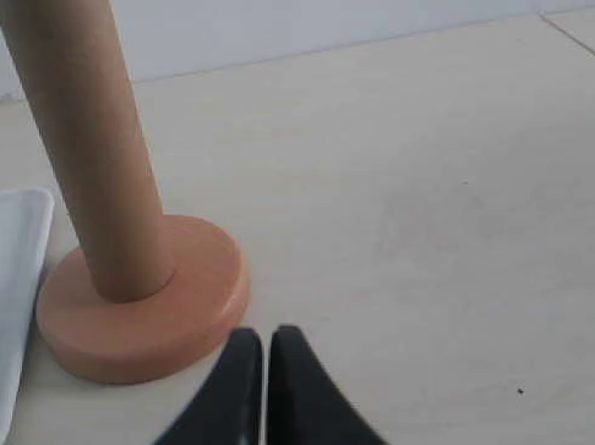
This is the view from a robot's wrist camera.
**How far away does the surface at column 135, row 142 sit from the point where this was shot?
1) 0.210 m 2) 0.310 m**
2

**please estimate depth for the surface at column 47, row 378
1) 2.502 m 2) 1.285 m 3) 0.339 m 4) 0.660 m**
3

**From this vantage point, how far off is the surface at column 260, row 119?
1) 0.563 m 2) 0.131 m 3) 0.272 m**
1

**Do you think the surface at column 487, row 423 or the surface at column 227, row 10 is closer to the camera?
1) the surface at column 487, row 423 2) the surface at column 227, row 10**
1

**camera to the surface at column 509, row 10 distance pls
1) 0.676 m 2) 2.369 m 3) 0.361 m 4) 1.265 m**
1

